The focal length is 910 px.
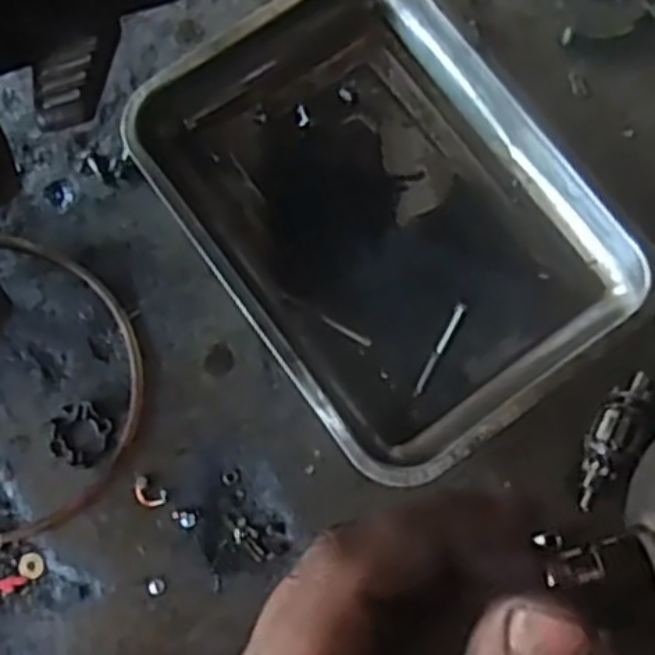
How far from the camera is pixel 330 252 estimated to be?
666 millimetres

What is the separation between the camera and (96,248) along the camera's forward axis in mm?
664

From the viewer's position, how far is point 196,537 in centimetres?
61.5

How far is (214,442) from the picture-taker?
62.9 cm

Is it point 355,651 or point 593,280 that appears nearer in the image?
point 355,651

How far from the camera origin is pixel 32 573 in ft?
1.999

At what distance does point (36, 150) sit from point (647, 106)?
1.535 ft

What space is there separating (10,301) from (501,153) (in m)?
0.374

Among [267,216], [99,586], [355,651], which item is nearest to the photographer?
[355,651]

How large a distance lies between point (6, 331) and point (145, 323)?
100mm

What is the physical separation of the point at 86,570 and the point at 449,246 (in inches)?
13.50

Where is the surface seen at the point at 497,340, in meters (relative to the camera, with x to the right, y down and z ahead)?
(0.120, 0.009, 0.646)

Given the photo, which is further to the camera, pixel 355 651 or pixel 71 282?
pixel 71 282

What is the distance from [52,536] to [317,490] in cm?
18.5

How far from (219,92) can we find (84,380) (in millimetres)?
236

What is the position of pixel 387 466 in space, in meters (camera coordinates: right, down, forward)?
(0.039, 0.091, 0.596)

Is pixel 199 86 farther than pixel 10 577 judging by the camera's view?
Yes

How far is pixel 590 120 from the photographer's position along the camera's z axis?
705mm

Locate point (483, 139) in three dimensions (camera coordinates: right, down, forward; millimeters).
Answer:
(116, -140, 680)

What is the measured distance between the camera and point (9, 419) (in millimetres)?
629

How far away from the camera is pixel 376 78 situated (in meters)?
0.693

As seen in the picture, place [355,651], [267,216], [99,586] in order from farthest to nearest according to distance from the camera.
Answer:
[267,216] → [99,586] → [355,651]

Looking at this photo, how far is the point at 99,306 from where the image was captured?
651mm
